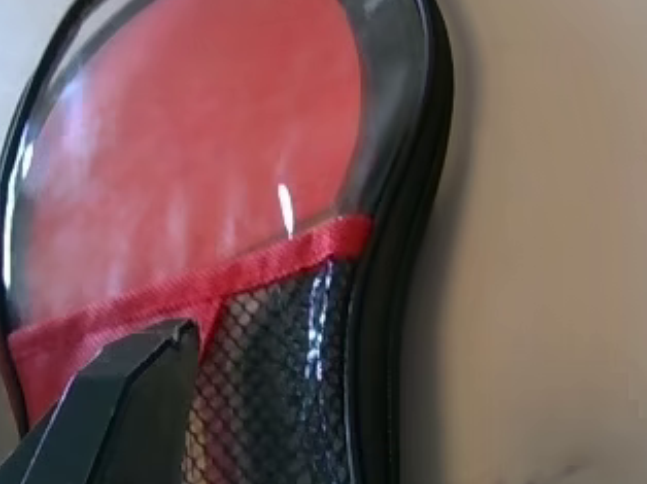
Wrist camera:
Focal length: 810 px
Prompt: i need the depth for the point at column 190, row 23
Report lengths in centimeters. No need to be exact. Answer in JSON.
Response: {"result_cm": 31}

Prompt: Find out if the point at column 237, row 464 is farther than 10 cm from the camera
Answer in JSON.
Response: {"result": true}

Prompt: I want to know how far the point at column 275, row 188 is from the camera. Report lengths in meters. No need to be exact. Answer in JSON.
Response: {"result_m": 0.24}

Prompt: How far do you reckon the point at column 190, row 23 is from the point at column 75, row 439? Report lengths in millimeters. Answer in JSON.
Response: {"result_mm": 243}

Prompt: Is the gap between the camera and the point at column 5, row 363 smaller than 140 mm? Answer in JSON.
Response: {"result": false}

